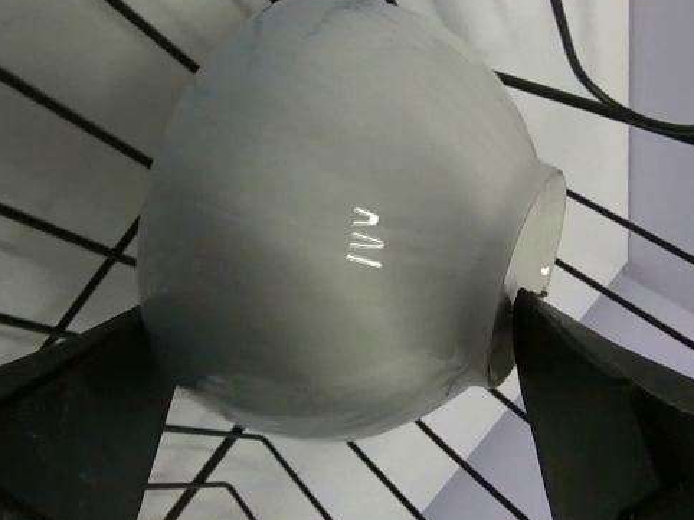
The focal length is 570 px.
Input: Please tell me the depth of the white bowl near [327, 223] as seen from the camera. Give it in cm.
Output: 10 centimetres.
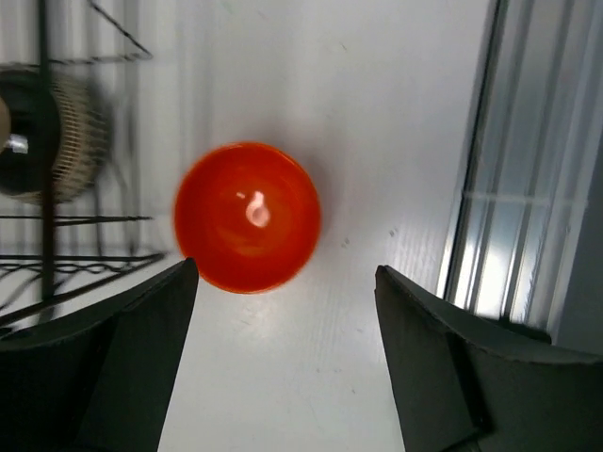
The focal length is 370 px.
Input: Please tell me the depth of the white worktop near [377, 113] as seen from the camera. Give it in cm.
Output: 31 centimetres.
